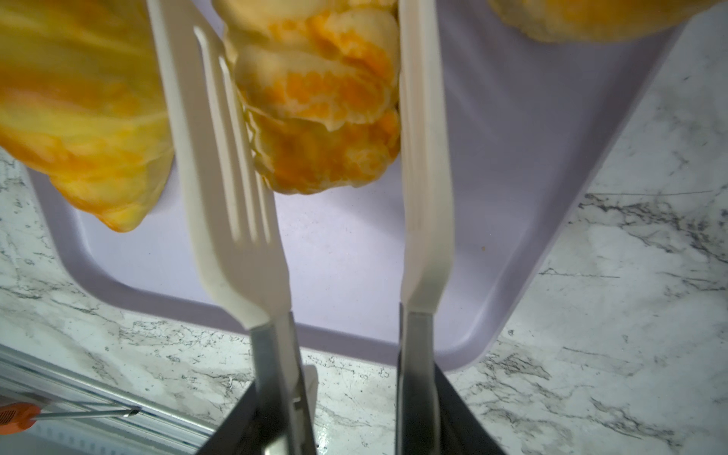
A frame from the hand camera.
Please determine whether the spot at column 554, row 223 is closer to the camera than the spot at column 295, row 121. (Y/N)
N.
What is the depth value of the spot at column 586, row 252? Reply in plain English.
I'd say 142 millimeters.
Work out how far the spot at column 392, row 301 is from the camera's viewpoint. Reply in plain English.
Its depth is about 162 millimeters.
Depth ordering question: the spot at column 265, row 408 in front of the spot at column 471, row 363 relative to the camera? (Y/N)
Y.
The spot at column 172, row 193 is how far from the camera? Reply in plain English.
About 143 millimeters from the camera.
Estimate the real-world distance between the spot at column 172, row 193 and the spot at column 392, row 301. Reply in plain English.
Roughly 142 millimeters in a straight line.
